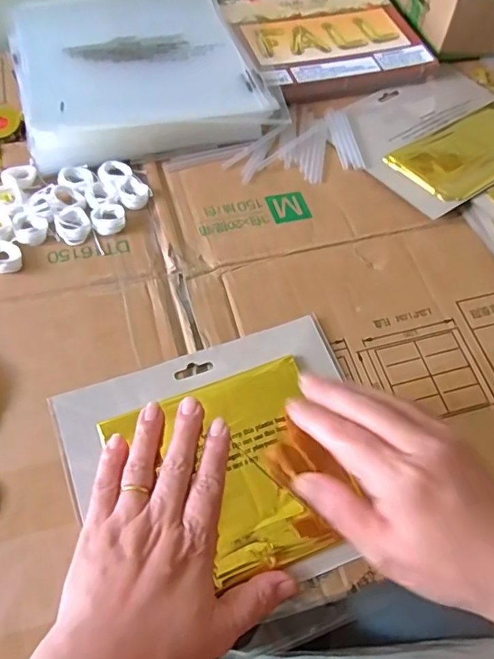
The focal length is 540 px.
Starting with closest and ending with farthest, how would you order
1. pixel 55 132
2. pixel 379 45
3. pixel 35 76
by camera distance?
pixel 55 132 < pixel 35 76 < pixel 379 45

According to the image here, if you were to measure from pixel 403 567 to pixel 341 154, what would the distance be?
37.1cm

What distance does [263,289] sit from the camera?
16.68 inches

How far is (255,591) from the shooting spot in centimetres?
30.4

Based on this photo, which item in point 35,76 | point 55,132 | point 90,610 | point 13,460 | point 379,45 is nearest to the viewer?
point 90,610

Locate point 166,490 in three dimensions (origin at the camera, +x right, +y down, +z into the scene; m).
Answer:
(-0.048, 0.095, 0.318)

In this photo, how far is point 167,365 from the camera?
0.384 metres

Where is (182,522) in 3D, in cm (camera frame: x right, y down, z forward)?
(-3.7, 11.1, 30.9)

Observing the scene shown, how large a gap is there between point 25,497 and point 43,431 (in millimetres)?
42

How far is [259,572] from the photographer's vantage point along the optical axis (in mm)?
315

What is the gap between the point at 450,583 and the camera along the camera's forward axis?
0.818 feet

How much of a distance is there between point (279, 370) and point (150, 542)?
145 millimetres

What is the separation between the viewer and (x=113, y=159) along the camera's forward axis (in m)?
0.478

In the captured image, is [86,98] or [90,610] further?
[86,98]

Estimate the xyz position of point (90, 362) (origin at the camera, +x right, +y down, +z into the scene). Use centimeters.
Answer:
(-11.1, 2.4, 38.1)

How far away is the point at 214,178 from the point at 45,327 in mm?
200

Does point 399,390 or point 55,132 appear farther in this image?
point 55,132

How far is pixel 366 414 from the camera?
29.4cm

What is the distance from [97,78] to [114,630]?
460mm

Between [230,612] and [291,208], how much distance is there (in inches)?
12.46

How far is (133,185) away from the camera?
0.467 m

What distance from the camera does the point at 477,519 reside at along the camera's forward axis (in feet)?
0.832
